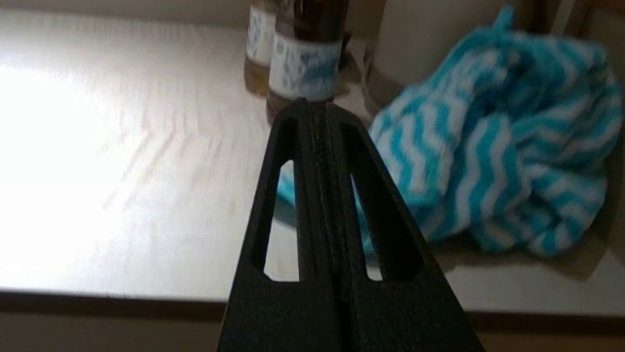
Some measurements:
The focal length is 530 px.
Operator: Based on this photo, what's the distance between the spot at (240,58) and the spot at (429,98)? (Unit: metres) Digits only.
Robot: 0.336
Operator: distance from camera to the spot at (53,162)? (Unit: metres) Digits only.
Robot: 0.414
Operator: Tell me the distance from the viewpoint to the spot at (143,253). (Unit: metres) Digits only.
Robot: 0.343
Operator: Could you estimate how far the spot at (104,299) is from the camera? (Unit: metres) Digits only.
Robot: 0.310
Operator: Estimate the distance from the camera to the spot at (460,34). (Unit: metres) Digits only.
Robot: 0.473
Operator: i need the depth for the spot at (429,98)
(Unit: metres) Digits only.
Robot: 0.395
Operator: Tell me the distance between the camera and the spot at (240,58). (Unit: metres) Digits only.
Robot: 0.664
